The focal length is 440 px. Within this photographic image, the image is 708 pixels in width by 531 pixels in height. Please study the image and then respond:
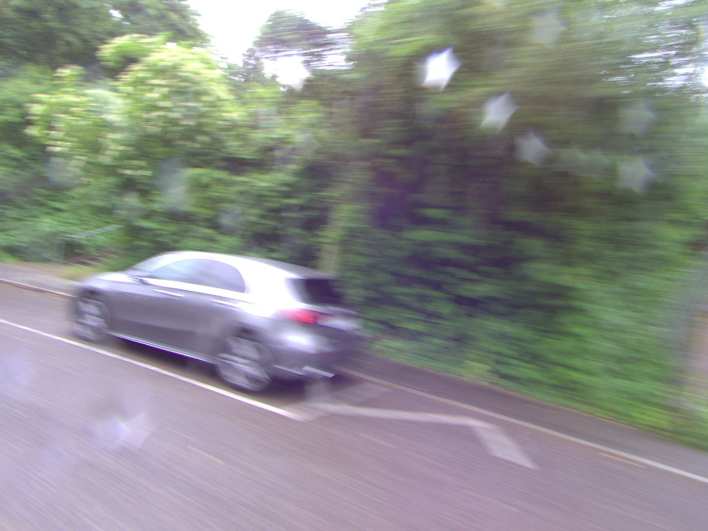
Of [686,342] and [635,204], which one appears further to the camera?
[635,204]

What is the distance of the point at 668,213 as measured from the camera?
8.11 meters

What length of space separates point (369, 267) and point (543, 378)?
13.4 ft

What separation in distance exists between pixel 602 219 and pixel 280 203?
21.1 ft

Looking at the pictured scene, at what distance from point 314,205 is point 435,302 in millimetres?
3404

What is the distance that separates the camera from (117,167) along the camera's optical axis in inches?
448

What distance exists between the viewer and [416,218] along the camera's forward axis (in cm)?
897

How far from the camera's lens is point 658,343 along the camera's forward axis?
7.27m

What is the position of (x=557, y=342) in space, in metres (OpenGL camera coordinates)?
(3.39, -1.23, -7.03)

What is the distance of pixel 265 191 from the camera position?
10.2 meters

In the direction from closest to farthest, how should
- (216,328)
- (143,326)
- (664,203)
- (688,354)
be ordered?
1. (216,328)
2. (143,326)
3. (688,354)
4. (664,203)

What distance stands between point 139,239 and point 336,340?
942 cm

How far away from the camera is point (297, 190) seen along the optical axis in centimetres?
995

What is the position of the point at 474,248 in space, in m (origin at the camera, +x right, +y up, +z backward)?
(2.18, 0.28, -7.77)

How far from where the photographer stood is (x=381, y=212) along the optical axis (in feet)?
29.3

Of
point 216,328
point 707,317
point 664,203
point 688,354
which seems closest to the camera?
point 216,328

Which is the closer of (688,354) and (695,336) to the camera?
(688,354)

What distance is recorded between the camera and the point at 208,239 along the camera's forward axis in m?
10.6

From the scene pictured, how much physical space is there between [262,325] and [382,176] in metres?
4.95

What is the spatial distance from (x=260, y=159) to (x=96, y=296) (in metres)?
6.34

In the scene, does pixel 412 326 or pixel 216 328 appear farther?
pixel 412 326

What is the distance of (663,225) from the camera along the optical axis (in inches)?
335

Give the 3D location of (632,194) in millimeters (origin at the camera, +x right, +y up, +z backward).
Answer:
(4029, 993, -6093)
